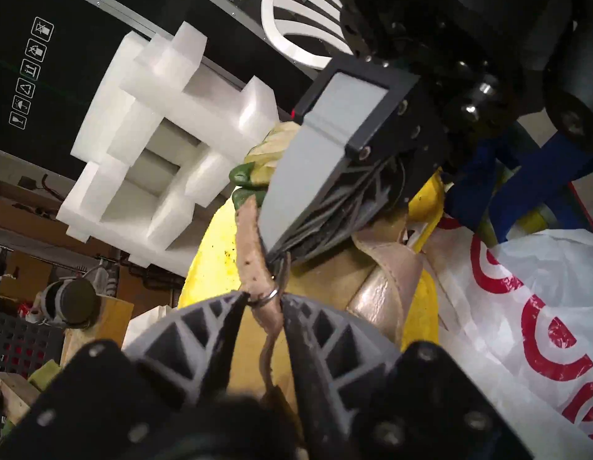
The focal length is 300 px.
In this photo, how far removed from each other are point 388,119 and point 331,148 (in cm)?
2.2

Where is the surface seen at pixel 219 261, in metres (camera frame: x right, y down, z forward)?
(-0.077, 0.032, 0.301)

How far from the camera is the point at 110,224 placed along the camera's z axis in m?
0.986

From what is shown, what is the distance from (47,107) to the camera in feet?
3.078

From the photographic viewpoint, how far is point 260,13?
0.984 meters

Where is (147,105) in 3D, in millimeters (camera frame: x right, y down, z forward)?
(-371, -312, 689)

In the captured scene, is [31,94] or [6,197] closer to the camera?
[31,94]

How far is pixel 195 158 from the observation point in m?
0.995

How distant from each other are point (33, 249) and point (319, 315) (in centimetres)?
271.8

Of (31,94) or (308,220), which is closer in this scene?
(308,220)

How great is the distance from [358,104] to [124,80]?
74.6 centimetres

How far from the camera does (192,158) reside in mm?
1035

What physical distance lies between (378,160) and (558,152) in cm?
11.9

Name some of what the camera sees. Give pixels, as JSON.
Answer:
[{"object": "small metal ring buckle", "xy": [276, 292]}]

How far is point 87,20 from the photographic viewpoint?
2.445 feet

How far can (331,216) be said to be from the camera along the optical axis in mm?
129

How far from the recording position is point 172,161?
43.47 inches

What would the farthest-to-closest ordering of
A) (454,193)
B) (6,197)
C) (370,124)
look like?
(6,197) → (454,193) → (370,124)
